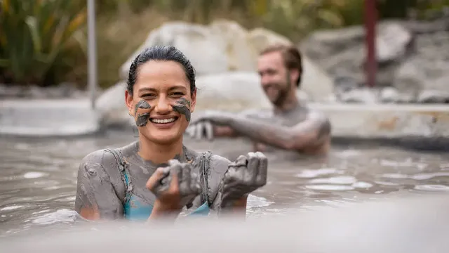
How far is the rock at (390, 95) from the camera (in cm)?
688.3
